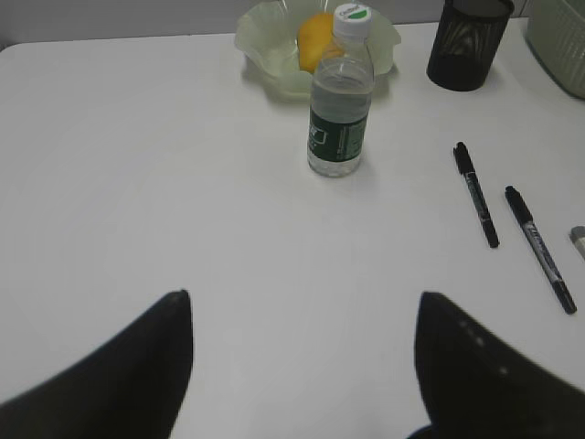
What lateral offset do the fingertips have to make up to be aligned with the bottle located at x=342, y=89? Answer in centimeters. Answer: right: 4.0 centimeters
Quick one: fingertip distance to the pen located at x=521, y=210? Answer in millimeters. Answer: ~406 millimeters
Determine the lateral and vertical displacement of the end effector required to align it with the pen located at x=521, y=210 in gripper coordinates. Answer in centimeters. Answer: right: 22.5 centimeters; down: 9.4 centimeters
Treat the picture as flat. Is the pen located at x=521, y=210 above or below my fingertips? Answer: above
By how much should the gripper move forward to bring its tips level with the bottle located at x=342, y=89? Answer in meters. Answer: ~0.317 meters
